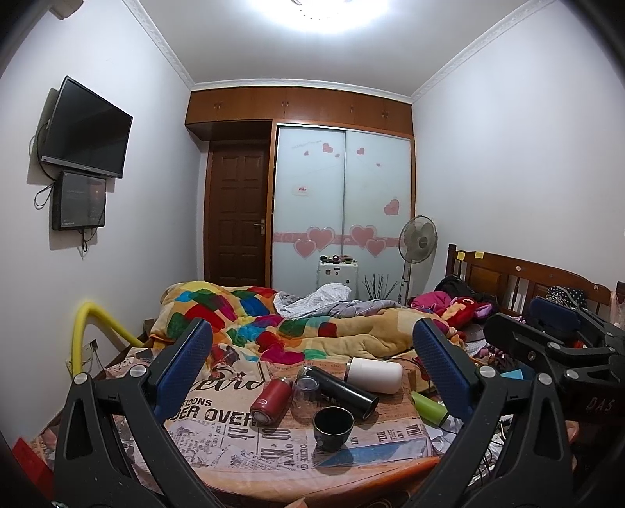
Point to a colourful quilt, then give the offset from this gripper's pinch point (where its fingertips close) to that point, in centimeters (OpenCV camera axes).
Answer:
[274, 324], offset (-18.0, 30.0, 93.2)

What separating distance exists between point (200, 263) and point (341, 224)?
1936mm

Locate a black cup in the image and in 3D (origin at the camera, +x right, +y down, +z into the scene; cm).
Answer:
(333, 428), at (3.9, 34.2, 37.3)

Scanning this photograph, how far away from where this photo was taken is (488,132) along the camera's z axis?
119.4 cm

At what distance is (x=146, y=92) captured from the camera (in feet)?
4.092

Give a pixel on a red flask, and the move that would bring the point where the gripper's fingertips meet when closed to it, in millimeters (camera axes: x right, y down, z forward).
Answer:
[270, 401], offset (-89, 281, 300)

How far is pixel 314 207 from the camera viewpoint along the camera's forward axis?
2.422m

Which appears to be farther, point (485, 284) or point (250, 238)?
point (250, 238)

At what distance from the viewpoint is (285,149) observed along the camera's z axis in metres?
2.324

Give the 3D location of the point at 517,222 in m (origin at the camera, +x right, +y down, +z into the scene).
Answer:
(1.221, -0.178, 1.037)

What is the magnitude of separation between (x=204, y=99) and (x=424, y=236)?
2715mm

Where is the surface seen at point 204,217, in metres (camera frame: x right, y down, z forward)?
(-1.417, -0.457, 2.903)

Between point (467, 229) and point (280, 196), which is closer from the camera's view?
point (467, 229)

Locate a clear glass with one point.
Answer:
(306, 396)

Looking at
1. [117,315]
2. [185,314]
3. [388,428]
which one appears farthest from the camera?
[117,315]

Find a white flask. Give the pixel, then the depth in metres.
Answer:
[375, 375], 0.510 metres

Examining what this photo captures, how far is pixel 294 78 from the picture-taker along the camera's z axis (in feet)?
6.911

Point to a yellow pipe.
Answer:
(77, 338)

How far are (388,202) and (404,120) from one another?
103.1 cm

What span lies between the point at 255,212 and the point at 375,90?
2.096 m

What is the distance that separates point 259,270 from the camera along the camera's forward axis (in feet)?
9.956

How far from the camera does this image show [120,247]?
1310mm

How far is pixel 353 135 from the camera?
2.345m
